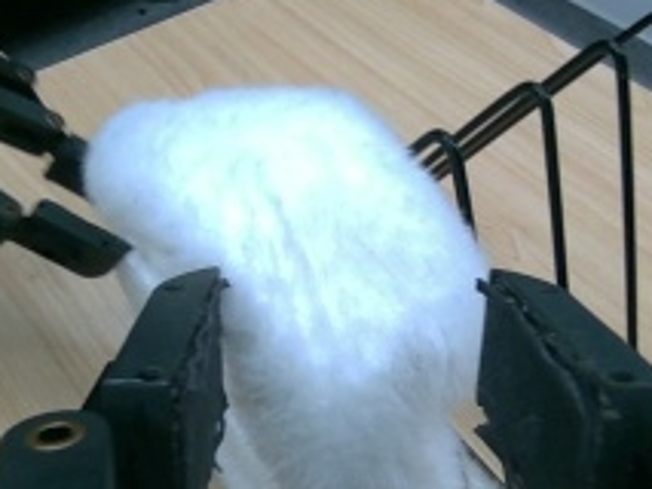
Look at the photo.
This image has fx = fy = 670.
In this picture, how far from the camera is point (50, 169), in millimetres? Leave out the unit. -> 269
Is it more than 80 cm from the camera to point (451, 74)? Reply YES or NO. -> NO
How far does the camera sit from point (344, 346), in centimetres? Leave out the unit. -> 13
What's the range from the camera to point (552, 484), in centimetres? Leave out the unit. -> 8
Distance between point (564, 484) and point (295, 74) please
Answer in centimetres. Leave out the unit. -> 42
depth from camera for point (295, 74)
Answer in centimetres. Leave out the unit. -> 47
